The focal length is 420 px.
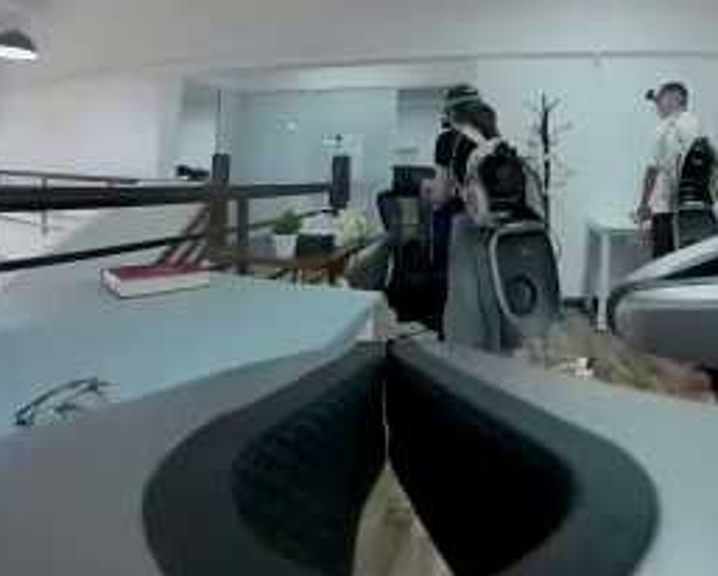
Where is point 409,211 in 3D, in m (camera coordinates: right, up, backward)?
(0.274, 0.411, -2.280)

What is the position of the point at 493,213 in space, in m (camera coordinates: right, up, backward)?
(0.596, 0.309, -1.809)

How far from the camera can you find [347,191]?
4.039 m

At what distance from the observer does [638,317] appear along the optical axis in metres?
0.145

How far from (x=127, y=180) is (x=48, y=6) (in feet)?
11.507

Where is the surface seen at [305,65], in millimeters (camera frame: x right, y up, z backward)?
(-600, 2306, -4008)

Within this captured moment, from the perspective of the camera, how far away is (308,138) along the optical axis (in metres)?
5.803

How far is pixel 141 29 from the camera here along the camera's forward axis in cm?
450.9

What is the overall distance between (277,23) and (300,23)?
286 millimetres

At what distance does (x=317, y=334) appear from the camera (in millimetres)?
951

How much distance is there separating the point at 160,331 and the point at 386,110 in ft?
17.552

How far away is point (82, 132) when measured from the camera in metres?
5.094

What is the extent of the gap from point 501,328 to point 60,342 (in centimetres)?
170.8

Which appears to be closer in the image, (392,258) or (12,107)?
(392,258)

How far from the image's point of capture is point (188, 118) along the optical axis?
5.440m

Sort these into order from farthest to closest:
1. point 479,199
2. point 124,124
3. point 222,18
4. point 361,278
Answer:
point 124,124
point 222,18
point 361,278
point 479,199

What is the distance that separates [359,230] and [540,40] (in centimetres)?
260.3

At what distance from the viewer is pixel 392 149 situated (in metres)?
5.649

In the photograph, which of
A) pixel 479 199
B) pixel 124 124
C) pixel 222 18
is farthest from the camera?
pixel 124 124

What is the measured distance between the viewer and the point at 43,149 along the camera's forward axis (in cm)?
540.4

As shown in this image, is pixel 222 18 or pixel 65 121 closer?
pixel 222 18

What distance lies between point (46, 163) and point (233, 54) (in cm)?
362.7

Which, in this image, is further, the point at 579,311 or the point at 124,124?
the point at 124,124
